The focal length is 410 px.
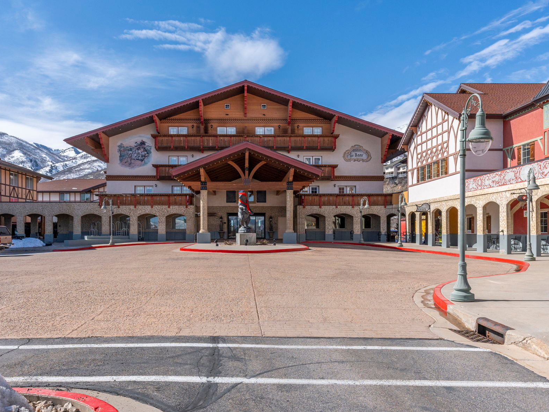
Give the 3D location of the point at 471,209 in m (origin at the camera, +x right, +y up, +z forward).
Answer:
(13.81, -0.20, 29.36)

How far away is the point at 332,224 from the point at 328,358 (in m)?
32.9

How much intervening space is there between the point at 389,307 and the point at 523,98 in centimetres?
2559

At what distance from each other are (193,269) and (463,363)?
10.9m

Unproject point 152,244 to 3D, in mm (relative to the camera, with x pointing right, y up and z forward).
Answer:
(-10097, -3136, 33745)

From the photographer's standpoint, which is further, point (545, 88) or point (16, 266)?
point (545, 88)

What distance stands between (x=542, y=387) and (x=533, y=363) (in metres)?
0.91

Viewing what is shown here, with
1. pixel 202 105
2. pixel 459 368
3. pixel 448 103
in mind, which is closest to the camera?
pixel 459 368

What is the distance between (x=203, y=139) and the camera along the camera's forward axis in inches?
1564

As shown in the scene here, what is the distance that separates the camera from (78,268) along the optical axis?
51.2 feet

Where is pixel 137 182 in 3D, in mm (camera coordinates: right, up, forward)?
(-13474, 2289, 39943)

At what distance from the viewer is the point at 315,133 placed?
41.8m

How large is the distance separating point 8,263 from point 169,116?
82.4 feet

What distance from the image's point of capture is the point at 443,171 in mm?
29129

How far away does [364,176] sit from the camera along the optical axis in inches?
1637

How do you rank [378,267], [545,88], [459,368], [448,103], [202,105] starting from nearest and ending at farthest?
1. [459,368]
2. [378,267]
3. [545,88]
4. [448,103]
5. [202,105]

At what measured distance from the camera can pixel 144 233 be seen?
123ft

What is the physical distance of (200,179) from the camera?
2908 cm

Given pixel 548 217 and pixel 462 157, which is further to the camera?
pixel 548 217

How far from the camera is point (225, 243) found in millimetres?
29580

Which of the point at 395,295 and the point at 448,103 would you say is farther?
the point at 448,103

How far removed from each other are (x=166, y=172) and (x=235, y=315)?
33.4 m

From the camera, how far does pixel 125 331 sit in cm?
669
